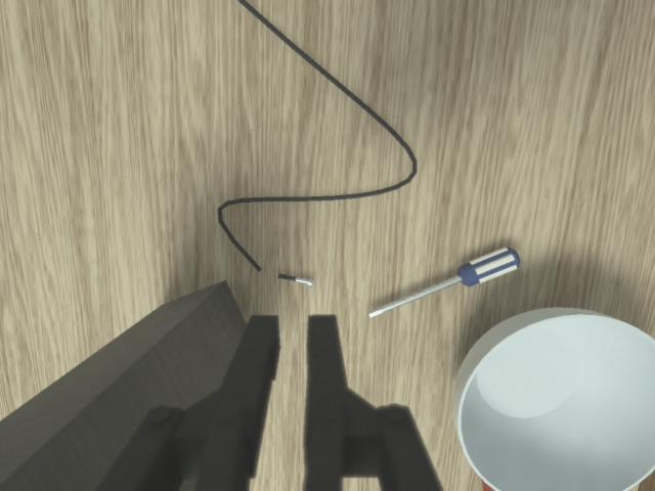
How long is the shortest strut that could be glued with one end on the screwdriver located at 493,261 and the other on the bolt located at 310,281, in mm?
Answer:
46
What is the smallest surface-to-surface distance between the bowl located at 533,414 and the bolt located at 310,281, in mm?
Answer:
119
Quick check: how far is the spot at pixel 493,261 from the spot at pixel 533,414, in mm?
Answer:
138
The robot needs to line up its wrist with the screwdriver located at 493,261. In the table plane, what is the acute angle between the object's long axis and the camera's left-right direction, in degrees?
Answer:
24
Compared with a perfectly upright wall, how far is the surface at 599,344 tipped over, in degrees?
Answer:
43
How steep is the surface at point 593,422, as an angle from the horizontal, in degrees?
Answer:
49
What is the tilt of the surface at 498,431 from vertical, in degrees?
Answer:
45
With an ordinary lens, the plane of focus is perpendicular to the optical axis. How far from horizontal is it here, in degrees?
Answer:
11
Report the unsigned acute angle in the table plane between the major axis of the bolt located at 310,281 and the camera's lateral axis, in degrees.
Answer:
11
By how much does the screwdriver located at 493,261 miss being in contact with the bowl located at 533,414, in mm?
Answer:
29
